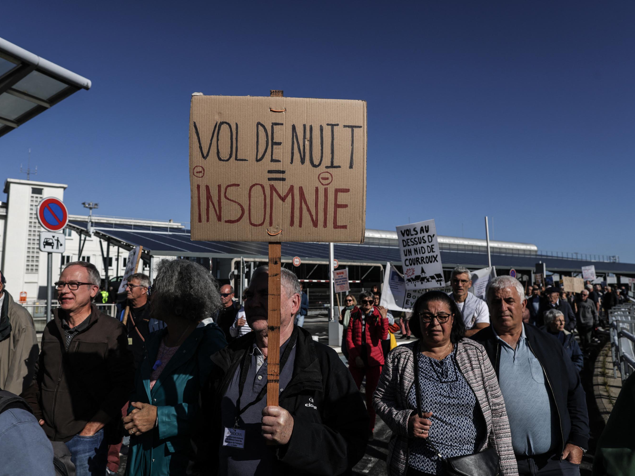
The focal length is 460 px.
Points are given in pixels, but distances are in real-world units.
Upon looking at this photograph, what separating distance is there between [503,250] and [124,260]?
169 feet

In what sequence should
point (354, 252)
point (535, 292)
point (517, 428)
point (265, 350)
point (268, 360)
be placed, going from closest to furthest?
point (268, 360) < point (265, 350) < point (517, 428) < point (535, 292) < point (354, 252)

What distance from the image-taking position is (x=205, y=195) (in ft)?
6.84

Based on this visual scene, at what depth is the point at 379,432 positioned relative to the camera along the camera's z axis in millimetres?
5891

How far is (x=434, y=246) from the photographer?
763 cm

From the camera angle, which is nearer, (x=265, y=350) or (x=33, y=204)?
(x=265, y=350)

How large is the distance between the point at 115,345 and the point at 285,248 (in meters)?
21.0

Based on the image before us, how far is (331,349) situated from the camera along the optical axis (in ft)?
7.50

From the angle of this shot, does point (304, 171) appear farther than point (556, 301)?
No

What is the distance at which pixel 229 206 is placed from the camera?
6.86 feet

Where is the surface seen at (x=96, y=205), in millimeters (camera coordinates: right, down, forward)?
(-21487, -3210, 43745)

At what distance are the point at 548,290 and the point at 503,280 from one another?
9.52m

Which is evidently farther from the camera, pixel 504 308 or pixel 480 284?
pixel 480 284

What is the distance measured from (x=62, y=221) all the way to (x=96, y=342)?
15.5ft

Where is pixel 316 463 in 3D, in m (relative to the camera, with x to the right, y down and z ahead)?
(0.00, 0.94, 1.91)

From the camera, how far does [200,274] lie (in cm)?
281

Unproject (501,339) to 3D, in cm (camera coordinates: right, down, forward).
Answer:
(117, 64, 295)

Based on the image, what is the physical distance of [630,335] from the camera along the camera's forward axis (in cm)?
589

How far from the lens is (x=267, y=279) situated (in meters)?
2.26

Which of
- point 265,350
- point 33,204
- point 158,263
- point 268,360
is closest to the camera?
point 268,360

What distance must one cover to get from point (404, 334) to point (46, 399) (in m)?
11.2

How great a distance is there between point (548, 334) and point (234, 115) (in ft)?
8.04

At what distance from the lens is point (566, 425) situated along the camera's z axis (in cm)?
273
